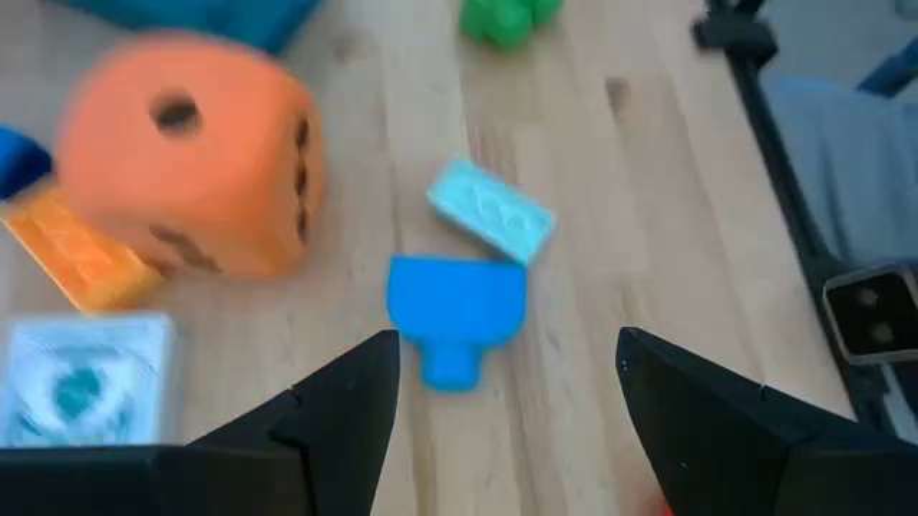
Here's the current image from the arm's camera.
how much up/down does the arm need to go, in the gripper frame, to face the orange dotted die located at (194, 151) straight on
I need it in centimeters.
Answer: up: 3.6 centimetres
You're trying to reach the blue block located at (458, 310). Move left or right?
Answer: left
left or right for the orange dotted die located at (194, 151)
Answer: left
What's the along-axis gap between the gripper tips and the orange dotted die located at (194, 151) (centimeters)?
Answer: 7.7 centimetres
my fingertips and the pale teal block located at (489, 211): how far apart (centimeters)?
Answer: 14.5 centimetres
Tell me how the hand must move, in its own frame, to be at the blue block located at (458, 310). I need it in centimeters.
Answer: left: 1.2 centimetres / down: 3.6 centimetres / forward: 9.2 centimetres
